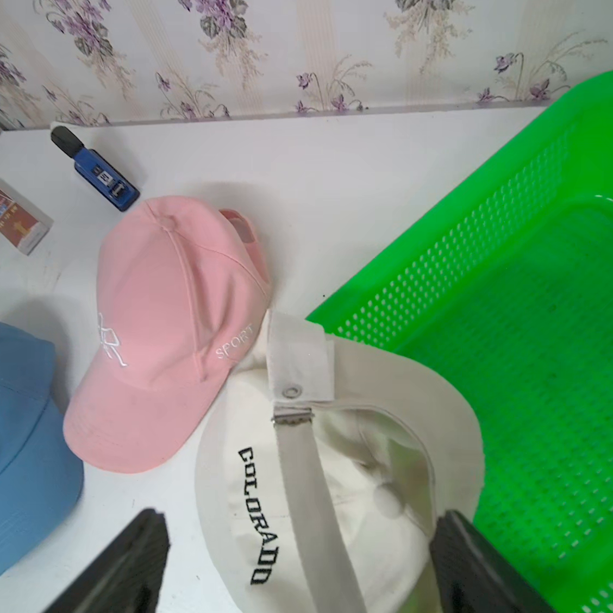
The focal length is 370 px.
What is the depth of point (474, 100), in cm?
43.9
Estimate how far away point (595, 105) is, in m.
0.276
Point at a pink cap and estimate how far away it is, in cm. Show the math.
Pixel: (185, 279)
Edges: (143, 470), (200, 201)
Span in the image = √((200 − 143)² + (470 − 201)²) = 275 px
Real span ≈ 25.0 cm
Depth = focal length × real span ÷ span in the image = 370 × 25.0 ÷ 275 = 33.6 cm
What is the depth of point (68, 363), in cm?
44.5
